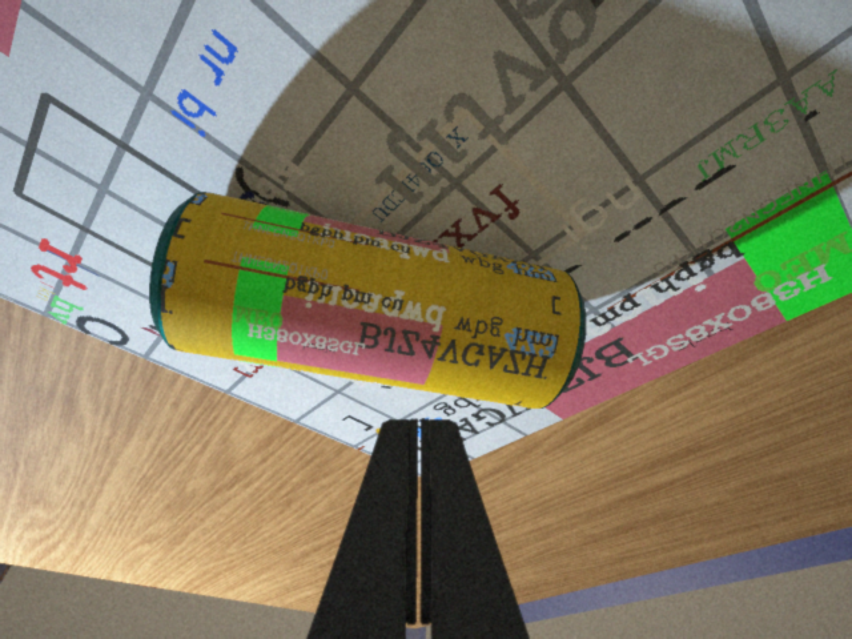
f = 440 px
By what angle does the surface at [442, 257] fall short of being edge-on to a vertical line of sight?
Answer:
4°
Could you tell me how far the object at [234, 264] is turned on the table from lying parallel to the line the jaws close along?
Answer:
14°
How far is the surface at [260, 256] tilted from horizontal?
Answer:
62°
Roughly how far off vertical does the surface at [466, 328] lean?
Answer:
48°
